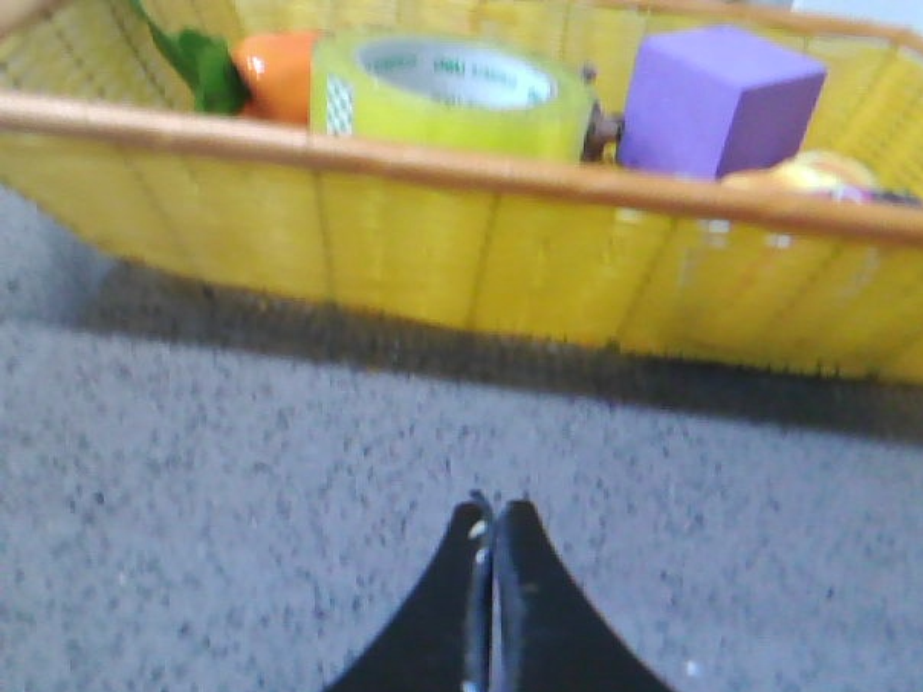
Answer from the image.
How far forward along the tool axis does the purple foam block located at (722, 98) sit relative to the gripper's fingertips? roughly 23.3 centimeters
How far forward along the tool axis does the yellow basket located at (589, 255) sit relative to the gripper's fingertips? roughly 9.6 centimeters
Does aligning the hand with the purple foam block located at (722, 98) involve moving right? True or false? true
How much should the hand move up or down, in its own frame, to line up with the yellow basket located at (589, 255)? up: 2.5 centimeters
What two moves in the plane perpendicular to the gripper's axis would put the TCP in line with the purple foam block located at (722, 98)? right: 9.8 centimeters; up: 5.9 centimeters
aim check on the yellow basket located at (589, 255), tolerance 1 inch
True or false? false
